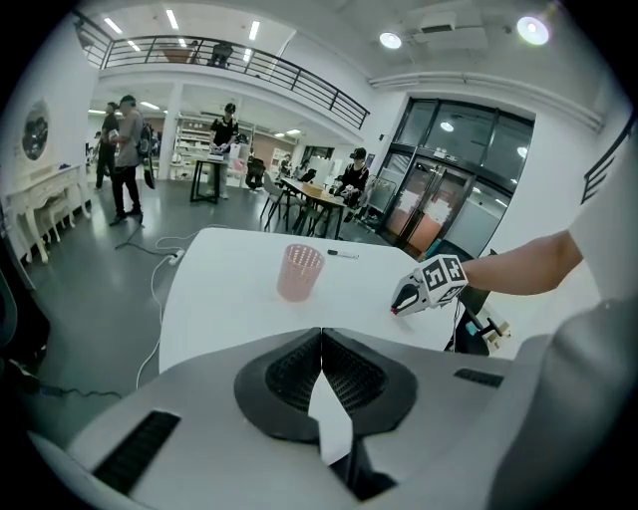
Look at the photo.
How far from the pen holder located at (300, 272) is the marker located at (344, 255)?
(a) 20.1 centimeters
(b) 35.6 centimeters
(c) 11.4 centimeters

b

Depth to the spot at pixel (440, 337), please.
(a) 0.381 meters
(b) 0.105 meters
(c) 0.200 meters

a

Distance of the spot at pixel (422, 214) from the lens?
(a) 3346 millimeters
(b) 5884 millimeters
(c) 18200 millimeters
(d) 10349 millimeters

a

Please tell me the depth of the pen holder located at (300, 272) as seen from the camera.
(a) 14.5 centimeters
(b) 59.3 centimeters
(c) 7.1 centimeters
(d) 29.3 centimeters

d

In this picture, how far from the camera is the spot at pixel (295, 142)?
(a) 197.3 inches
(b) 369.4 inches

a

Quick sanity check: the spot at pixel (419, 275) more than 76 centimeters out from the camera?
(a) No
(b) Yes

a

